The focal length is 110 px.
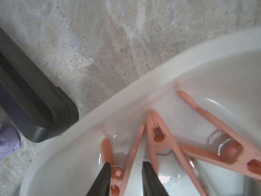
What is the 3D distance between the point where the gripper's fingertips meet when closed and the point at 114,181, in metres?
0.021

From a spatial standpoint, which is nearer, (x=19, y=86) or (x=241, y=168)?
(x=241, y=168)

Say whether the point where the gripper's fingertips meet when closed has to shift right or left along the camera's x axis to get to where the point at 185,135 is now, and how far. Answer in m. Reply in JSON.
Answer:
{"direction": "right", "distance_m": 0.049}

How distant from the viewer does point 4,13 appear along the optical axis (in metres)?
0.140

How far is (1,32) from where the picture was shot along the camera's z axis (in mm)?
137

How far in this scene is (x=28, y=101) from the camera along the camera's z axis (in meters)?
0.094

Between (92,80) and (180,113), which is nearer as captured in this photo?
(180,113)

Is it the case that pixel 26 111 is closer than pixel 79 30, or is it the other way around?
pixel 26 111

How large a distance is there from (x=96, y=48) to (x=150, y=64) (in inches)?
2.21

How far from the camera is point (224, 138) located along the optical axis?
8.5 cm

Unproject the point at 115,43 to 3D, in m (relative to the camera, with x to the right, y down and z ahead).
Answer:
(-0.014, -0.048, 0.107)

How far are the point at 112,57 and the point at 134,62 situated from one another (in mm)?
23

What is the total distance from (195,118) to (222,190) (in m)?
0.059

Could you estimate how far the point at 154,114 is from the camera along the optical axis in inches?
3.71

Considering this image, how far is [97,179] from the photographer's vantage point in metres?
0.070

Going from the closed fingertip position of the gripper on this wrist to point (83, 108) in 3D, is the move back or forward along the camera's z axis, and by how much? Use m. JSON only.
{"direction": "forward", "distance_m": 0.028}

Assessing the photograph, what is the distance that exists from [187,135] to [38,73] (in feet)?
0.544

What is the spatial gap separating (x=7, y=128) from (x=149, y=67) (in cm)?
20.9

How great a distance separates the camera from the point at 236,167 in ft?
0.248

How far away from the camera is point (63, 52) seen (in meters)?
0.122

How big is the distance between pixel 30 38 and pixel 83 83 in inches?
3.58

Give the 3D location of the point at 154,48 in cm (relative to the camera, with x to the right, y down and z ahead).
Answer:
(2.1, -4.0, 9.8)

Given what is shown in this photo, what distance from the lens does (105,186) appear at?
0.067 m

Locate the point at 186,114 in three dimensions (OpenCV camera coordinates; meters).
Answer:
(0.046, 0.013, 0.093)

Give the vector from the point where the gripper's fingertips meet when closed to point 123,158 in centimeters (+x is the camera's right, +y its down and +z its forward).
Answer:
(-0.5, 0.1, 1.5)
